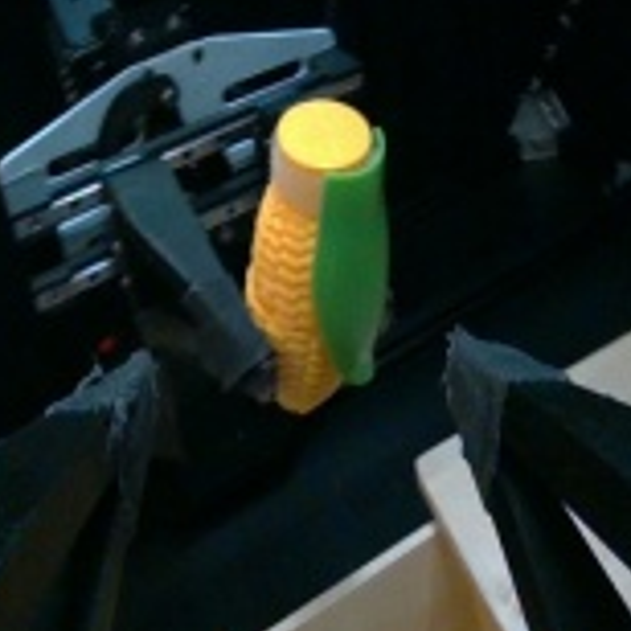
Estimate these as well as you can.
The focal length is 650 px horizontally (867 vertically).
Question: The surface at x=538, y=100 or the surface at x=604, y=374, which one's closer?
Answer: the surface at x=604, y=374

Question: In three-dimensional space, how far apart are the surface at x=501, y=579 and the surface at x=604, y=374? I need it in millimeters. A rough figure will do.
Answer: 95 mm

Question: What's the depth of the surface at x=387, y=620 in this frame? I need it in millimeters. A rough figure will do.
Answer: 278 mm

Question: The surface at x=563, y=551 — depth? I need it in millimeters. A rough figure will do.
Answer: 118 mm

